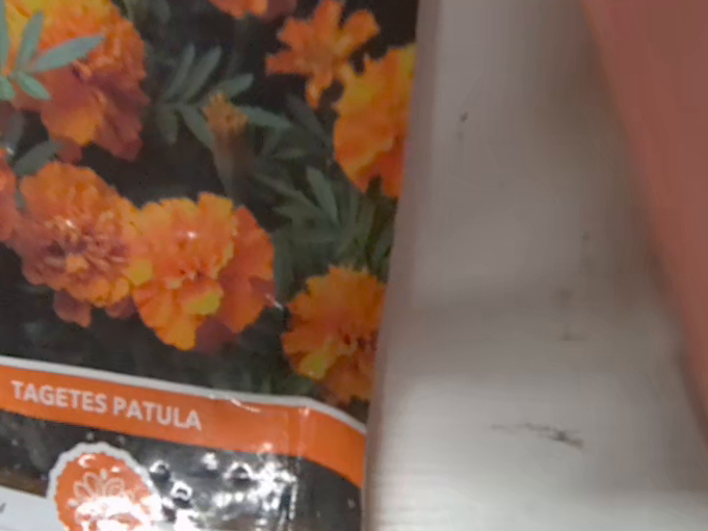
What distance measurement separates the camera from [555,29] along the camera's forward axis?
0.11 m

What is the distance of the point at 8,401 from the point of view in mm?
138

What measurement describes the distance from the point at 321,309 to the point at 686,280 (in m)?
0.06

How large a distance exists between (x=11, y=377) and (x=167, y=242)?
0.04 metres

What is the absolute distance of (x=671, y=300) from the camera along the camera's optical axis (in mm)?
114

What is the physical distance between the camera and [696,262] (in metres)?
0.11

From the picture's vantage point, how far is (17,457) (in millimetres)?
140

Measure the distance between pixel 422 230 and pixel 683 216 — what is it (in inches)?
1.50

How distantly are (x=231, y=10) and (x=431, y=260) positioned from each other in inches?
2.02

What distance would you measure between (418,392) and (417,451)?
0.034 feet

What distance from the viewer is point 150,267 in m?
0.13

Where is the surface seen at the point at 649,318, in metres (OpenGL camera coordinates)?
(0.046, -0.008, -0.115)

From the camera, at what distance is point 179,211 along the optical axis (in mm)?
125

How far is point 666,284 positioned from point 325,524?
2.74 inches

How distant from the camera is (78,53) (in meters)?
0.12

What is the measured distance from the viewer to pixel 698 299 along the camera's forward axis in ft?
0.36

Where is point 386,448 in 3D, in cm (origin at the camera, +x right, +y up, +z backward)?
(0.5, -3.1, -12.7)

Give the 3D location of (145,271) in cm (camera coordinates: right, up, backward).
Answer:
(-3.9, -0.1, -12.8)
